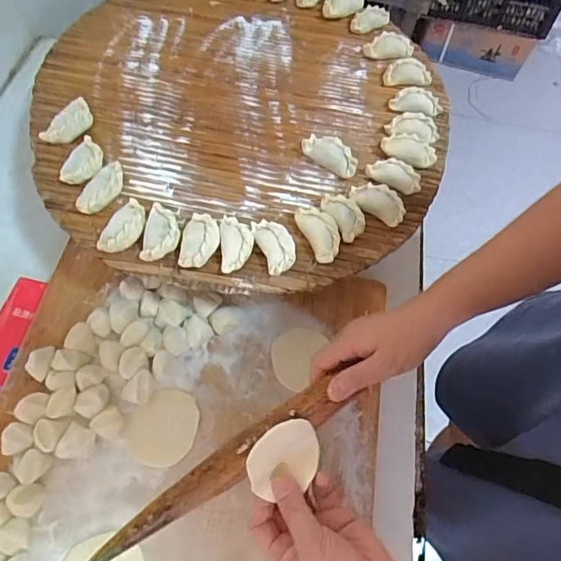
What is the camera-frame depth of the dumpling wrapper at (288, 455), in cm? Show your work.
Edges: (275, 425), (275, 502)
Physical size across the view ≈ 6.0 cm
Apparent size = 502 − 425 = 77 px
Focal length ≈ 470 px
Depth = focal length × physical size ÷ apparent size = 470 × 6.0 ÷ 77 = 36.6 cm
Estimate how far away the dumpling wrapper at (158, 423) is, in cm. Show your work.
Edges: (162, 388), (162, 468)
Physical size across the view ≈ 7.7 cm
Apparent size = 468 − 388 = 80 px
Depth = focal length × physical size ÷ apparent size = 470 × 7.7 ÷ 80 = 45.2 cm
